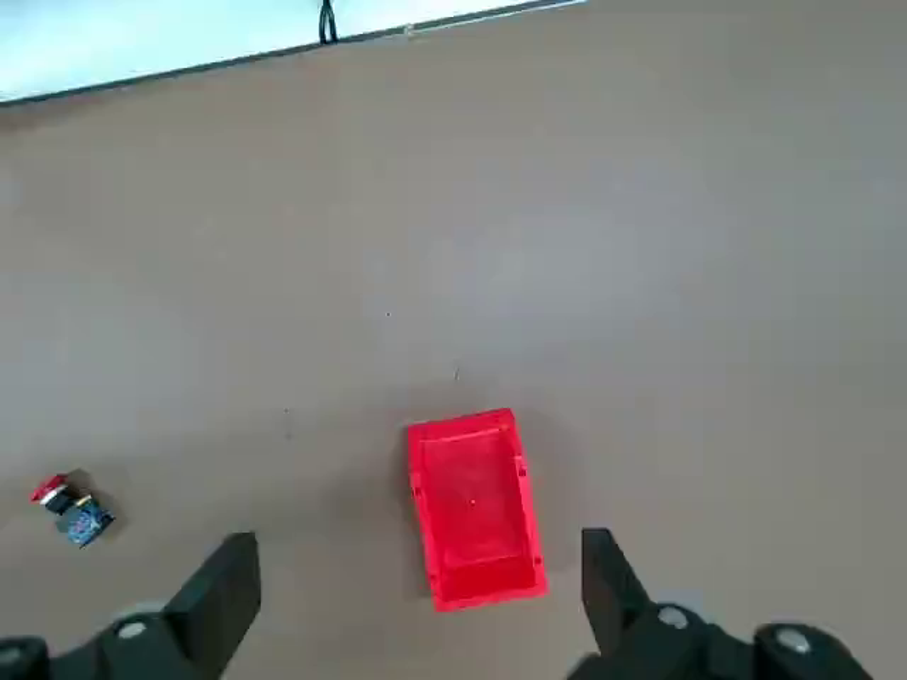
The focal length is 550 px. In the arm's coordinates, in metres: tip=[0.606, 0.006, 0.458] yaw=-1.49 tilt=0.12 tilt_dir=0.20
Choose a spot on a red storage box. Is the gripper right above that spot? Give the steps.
Red storage box: pixel (468, 463)
Going straight down, the gripper lands at: (455, 392)
Offset right in the picture ≈ 0.014 m
Offset up in the picture ≈ -0.076 m
Picture right, in the arm's axes = (cos(yaw), sin(yaw)) = (cos(-1.49), sin(-1.49)) = (0.081, -0.997)
Picture up, in the arm's axes = (-sin(yaw), cos(yaw)) = (0.997, 0.081)
Move = offset right × picture right + offset up × picture up = 0.014 × (0.081, -0.997) + (-0.076) × (0.997, 0.081) = (-0.075, -0.020) m
New position = tip + move = (0.606, 0.006) + (-0.075, -0.020) = (0.531, -0.014) m
Length of the move = √((-0.075)² + (-0.020)²) = 0.078 m
Lined up (within 0.02 m)? 0.078 ≥ 0.02, so no
